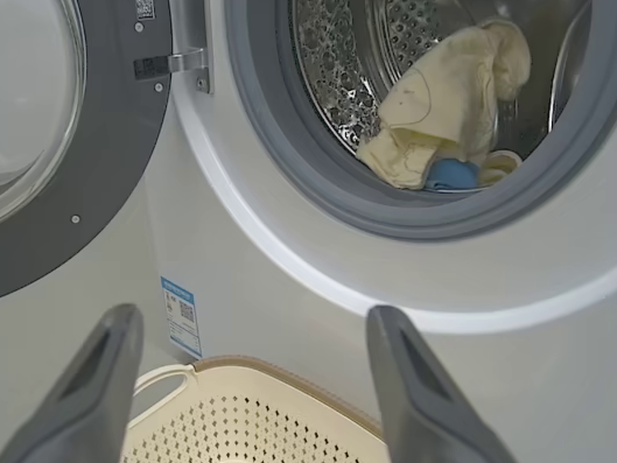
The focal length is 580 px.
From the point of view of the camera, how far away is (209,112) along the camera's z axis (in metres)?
0.560

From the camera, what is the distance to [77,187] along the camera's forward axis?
48.7 cm

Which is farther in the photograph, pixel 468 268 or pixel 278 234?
pixel 278 234

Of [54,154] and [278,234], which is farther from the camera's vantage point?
[278,234]

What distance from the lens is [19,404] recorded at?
0.650 metres

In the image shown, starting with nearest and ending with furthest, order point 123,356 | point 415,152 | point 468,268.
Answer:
point 123,356 → point 468,268 → point 415,152

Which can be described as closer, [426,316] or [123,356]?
[123,356]

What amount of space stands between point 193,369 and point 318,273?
153 mm

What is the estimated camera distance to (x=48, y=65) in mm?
443

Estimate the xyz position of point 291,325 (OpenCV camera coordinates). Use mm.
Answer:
(-18, 95, 570)

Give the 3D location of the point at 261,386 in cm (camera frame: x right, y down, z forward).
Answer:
(-4.6, 15.4, 55.4)

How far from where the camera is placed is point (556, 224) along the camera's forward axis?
40.6cm

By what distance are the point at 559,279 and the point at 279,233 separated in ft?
0.813

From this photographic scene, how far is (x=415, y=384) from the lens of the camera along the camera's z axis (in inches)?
3.80

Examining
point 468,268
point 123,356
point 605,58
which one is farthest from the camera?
point 468,268

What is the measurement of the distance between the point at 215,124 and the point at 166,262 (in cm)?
19.0

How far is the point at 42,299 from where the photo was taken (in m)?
0.851

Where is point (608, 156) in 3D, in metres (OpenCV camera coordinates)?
(0.178, -0.043, 0.374)

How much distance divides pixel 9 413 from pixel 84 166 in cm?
36.2

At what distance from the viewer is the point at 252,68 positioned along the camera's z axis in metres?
0.520

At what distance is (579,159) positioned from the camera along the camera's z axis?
38.2cm

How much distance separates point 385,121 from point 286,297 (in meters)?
0.186

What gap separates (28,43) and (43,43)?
1.2 centimetres
